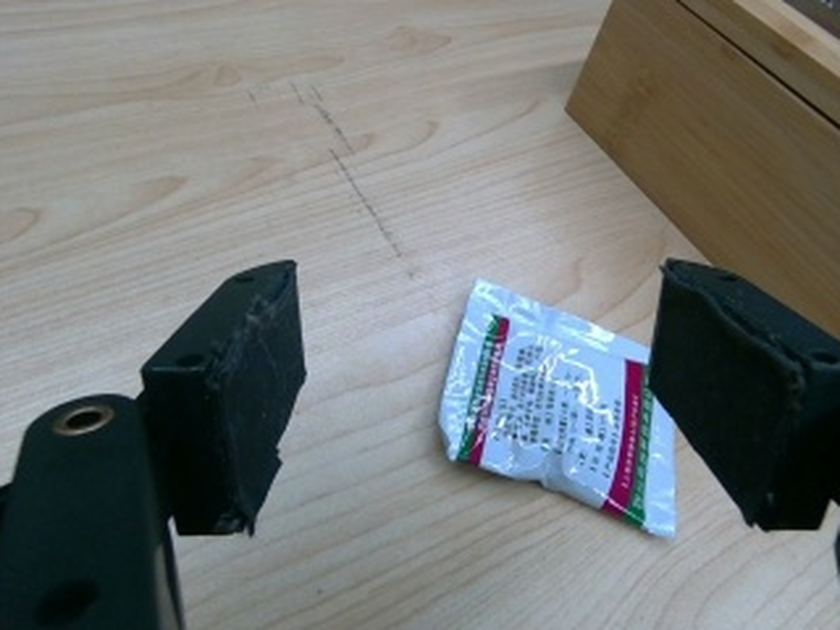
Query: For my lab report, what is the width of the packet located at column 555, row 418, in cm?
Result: 7.9 cm
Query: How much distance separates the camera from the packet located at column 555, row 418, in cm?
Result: 17.9 cm
